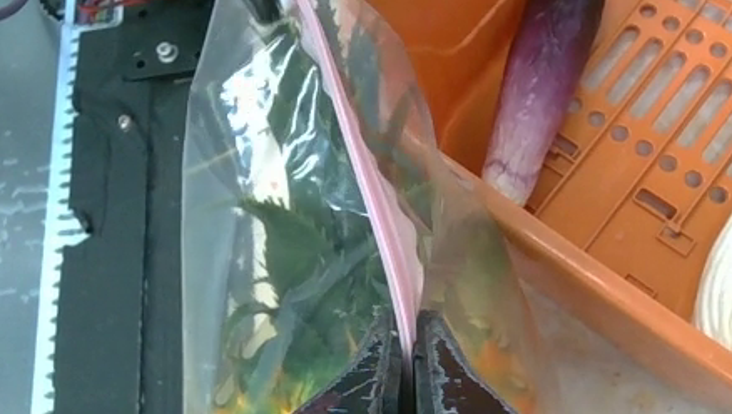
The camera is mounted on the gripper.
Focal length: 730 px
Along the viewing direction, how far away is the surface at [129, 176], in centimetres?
Its depth is about 46.6cm.
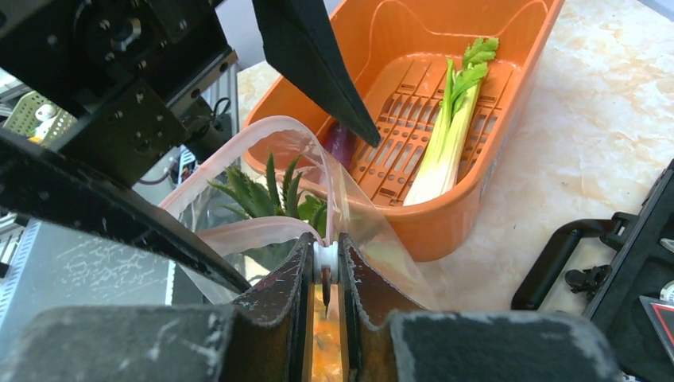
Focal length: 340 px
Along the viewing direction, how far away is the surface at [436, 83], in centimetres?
Its depth is about 54.6cm.
